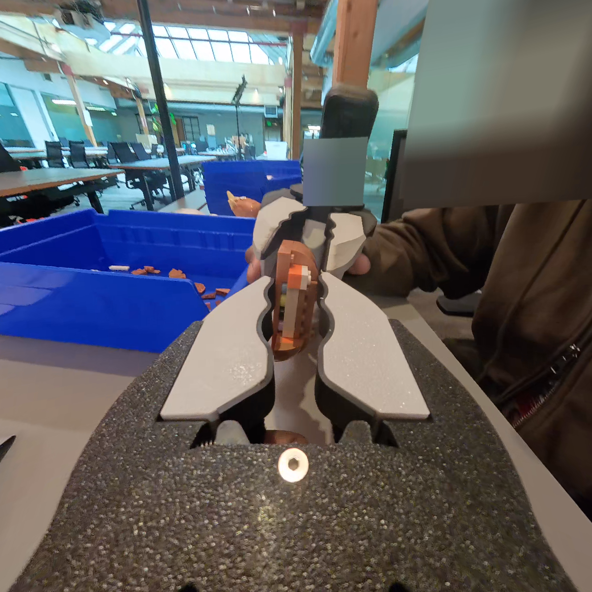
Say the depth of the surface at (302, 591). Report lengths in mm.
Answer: 36 millimeters
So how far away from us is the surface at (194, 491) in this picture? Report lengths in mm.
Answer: 46 millimeters
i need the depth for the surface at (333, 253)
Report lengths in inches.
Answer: 6.0 inches
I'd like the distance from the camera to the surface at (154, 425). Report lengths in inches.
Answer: 2.4 inches
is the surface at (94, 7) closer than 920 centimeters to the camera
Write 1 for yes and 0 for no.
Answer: 1
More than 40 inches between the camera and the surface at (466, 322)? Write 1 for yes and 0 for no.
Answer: 1
